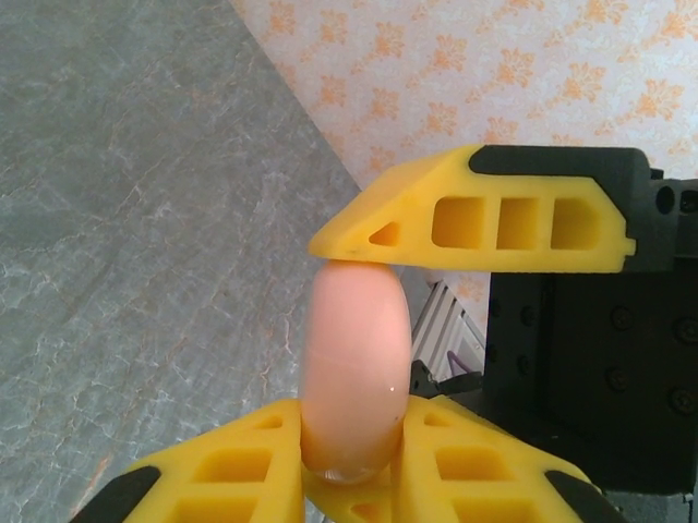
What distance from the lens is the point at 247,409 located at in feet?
1.32

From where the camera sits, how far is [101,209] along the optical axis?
0.38 metres

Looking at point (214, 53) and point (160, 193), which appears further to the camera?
point (214, 53)

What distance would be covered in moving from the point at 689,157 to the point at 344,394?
2.287 feet

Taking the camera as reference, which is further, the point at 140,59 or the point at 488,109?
the point at 488,109

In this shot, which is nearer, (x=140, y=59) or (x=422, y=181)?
(x=422, y=181)

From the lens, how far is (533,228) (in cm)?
8.8

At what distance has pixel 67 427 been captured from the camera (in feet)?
0.97

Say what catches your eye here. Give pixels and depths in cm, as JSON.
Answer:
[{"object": "pink oval charging case", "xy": [357, 359], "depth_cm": 7.5}]

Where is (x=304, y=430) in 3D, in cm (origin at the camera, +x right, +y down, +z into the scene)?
(-0.7, 3.1, 7.8)

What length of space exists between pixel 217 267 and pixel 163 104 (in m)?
0.20

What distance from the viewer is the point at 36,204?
340 mm

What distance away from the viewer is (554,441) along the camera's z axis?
0.363 ft

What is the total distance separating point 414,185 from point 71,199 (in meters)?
0.37

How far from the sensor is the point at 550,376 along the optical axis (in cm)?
13.3

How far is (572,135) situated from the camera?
2.001 ft

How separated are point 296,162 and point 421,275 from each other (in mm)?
296

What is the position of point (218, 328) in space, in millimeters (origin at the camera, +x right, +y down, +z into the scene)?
(-121, 64, 415)
